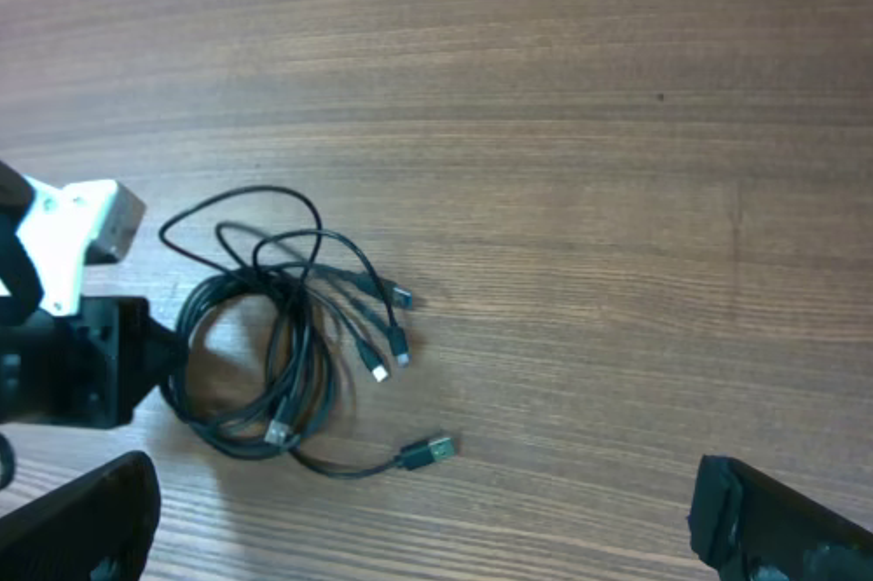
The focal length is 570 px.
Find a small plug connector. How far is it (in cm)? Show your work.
Pixel: (430, 451)
Endpoints: (399, 460), (452, 444)
Apparent size = sqrt((452 - 399)^2 + (460 - 444)^2) = 55 px
Actual size: about 3.3 cm
Distance from the camera = focal length * actual size / apparent size = 570 * 3.3 / 55 = 34.2 cm
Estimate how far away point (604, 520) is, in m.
0.298
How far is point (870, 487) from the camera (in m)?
0.278
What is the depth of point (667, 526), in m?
0.291
